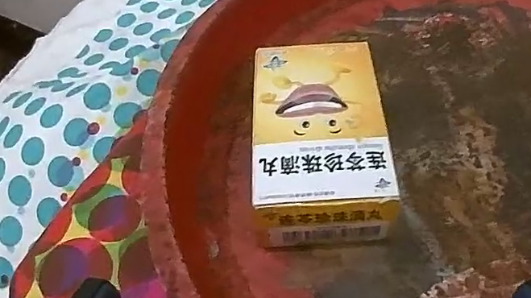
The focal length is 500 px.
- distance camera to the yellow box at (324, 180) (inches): 6.7
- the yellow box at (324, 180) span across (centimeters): 5.0
